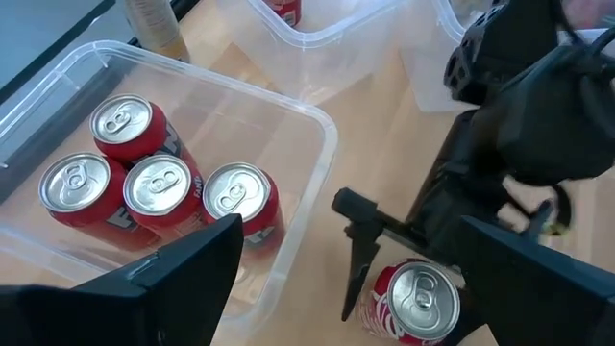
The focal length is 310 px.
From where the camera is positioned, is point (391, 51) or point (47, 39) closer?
point (391, 51)

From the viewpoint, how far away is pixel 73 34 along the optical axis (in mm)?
1585

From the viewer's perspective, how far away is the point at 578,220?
0.389 metres

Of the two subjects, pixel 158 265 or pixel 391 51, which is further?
pixel 391 51

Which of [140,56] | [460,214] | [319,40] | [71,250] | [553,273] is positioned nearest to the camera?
[553,273]

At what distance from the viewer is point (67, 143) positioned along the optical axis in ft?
1.301

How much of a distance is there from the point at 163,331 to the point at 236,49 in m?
0.485

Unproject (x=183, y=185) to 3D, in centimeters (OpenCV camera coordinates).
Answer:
(-10.5, 0.7, 25.7)

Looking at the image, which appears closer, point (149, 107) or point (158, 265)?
point (158, 265)

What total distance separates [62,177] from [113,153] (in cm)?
4.2

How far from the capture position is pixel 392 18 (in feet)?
1.250

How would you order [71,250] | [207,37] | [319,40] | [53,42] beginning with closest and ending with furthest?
[319,40] → [71,250] → [207,37] → [53,42]

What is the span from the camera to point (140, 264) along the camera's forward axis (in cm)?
6.9

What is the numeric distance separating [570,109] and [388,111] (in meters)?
0.295

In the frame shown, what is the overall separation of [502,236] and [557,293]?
0.023 meters

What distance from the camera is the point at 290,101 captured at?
0.876ft

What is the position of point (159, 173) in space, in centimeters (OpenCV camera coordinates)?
(-12.7, -0.2, 26.0)

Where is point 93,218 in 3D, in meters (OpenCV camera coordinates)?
(-0.178, 0.035, 0.253)

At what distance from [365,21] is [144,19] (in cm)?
26.8

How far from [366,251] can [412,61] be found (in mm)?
358

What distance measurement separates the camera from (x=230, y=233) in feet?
0.308

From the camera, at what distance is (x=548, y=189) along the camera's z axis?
1.324ft

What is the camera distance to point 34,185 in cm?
37.7
